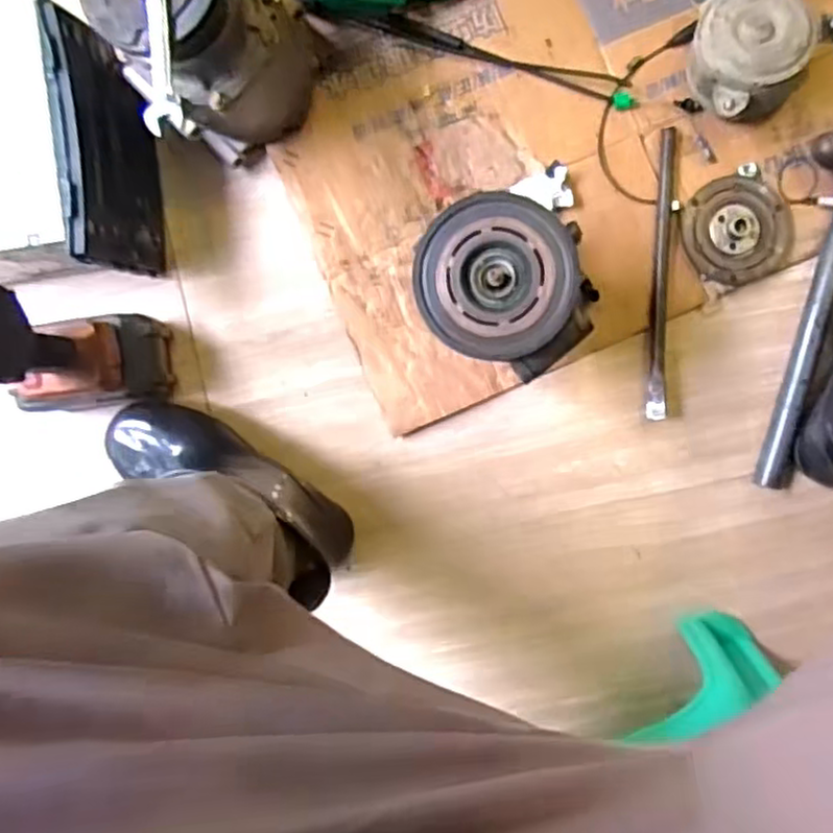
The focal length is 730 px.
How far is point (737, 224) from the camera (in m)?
0.677
